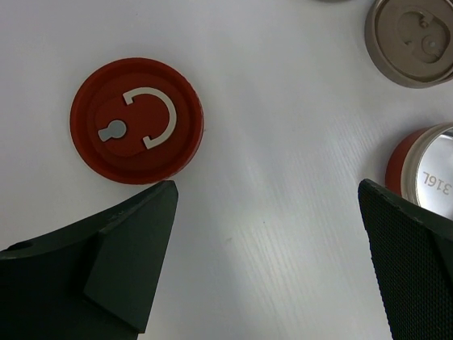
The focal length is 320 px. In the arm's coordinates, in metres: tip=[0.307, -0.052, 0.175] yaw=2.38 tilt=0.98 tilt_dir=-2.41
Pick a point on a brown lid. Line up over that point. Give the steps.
Brown lid: at (421, 30)
Going straight down, the gripper lands at: (248, 185)
Offset right in the picture ~ 0.183 m
Offset up in the picture ~ 0.161 m
Picture right, in the arm's axes = (cos(yaw), sin(yaw)) = (cos(2.38), sin(2.38)) = (-0.724, 0.690)
Picture up, in the arm's axes = (-sin(yaw), cos(yaw)) = (-0.690, -0.724)
Move = offset right * picture right + offset up * picture up = 0.183 * (-0.724, 0.690) + 0.161 * (-0.690, -0.724) = (-0.244, 0.010) m
New position = tip + move = (0.307, -0.052) + (-0.244, 0.010) = (0.063, -0.042) m
Distance to move = sqrt((-0.244)**2 + 0.010**2) = 0.244 m
Already lined up (within 0.02 m)? 0.244 >= 0.02, so no
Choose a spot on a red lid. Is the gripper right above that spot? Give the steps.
Red lid: at (137, 114)
Going straight down, the gripper lands at: (248, 185)
Offset right in the picture ~ -0.100 m
Offset up in the picture ~ 0.064 m
Picture right, in the arm's axes = (cos(yaw), sin(yaw)) = (cos(2.38), sin(2.38)) = (-0.724, 0.690)
Picture up, in the arm's axes = (-sin(yaw), cos(yaw)) = (-0.690, -0.724)
Move = offset right * picture right + offset up * picture up = -0.100 * (-0.724, 0.690) + 0.064 * (-0.690, -0.724) = (0.028, -0.115) m
New position = tip + move = (0.307, -0.052) + (0.028, -0.115) = (0.335, -0.167) m
Distance to move = sqrt(0.028**2 + (-0.115)**2) = 0.118 m
Lined up (within 0.02 m)? 0.118 >= 0.02, so no
